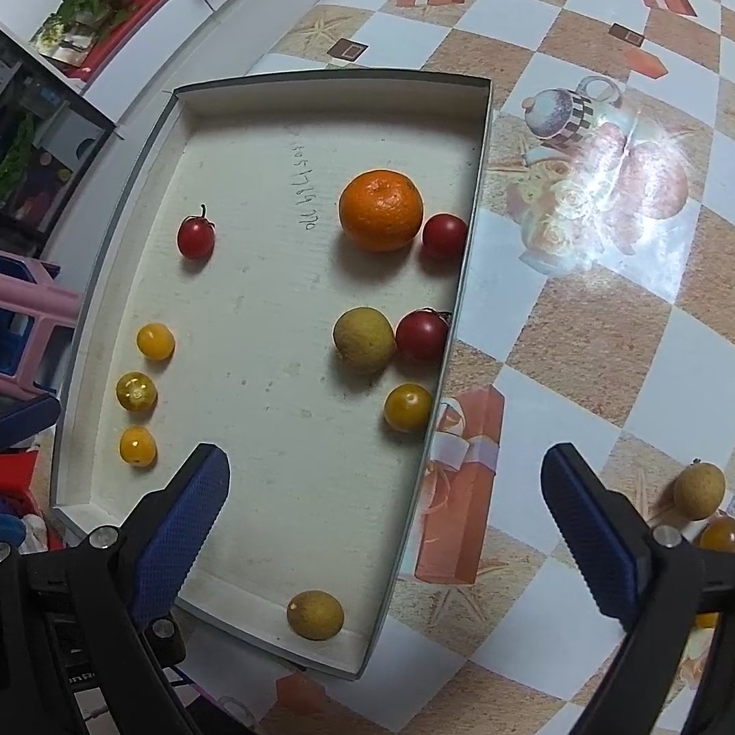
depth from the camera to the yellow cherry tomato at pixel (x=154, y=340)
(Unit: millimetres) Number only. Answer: 205
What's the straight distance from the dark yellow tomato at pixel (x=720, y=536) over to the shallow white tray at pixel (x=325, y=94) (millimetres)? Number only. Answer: 310
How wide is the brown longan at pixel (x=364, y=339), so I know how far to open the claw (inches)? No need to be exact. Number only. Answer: 1
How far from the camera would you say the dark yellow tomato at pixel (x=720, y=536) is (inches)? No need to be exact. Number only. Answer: 5
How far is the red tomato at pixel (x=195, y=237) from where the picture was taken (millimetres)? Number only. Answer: 210
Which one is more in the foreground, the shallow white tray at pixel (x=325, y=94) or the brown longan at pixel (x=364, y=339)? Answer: brown longan
